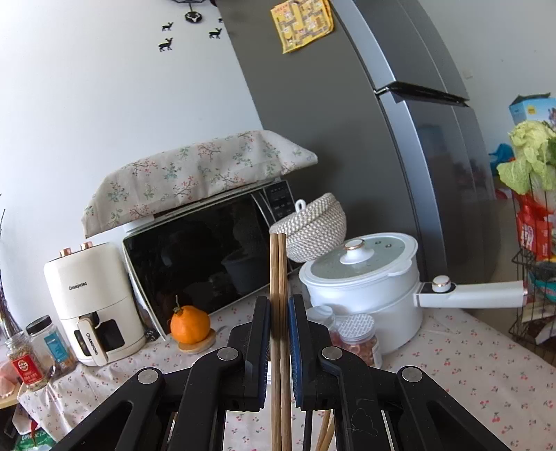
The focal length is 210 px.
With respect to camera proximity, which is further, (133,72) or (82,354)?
(133,72)

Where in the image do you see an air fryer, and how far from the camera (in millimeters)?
(94, 302), 484 millimeters

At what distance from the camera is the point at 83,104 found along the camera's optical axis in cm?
65.9

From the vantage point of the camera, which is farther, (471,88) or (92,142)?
(471,88)

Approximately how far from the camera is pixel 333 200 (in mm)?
544

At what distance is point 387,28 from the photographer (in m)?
0.52

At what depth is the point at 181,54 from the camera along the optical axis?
0.85 metres

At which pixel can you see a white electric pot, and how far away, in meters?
(361,278), 0.388 meters

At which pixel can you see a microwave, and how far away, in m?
(209,257), 0.597 m

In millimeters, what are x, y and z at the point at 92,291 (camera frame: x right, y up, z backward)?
(-452, -141, -486)

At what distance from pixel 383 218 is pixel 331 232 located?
26.5 centimetres

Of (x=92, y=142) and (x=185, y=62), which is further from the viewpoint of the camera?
(x=185, y=62)

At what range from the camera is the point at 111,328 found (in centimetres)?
50.1

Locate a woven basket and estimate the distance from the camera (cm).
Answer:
(313, 226), 51.0 cm

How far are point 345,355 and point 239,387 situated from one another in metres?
0.04

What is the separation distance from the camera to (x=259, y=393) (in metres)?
0.06

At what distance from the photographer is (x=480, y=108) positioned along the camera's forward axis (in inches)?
75.45

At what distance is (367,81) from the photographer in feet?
1.83

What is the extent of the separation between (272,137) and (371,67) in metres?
0.34

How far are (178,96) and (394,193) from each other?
34.19 inches

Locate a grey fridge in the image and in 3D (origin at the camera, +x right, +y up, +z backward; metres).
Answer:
(400,139), at (0.306, 0.239, -0.564)

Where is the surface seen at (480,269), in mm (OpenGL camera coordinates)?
(822, -148, -799)
